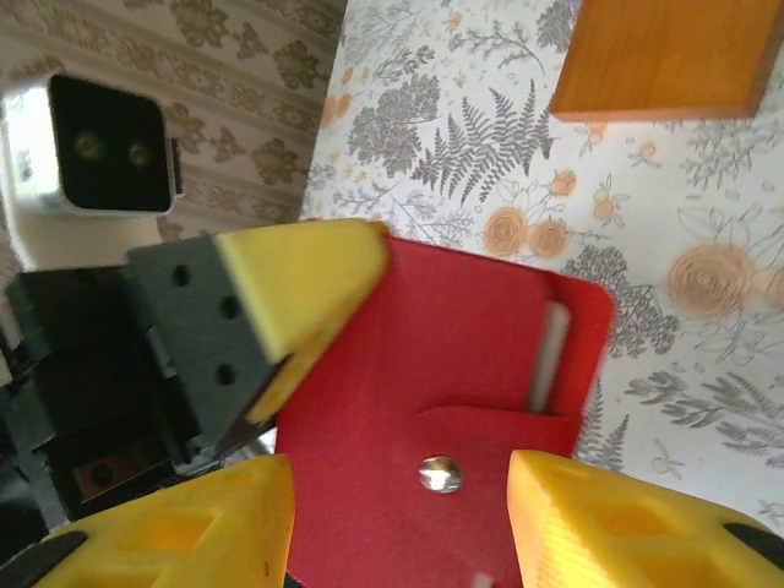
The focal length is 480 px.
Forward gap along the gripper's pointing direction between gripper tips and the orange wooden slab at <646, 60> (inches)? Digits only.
9.5
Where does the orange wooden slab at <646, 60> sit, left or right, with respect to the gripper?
right
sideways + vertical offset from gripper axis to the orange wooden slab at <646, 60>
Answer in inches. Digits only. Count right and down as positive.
5.9, -3.1
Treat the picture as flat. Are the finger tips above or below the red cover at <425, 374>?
below
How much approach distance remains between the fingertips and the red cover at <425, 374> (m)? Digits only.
0.034
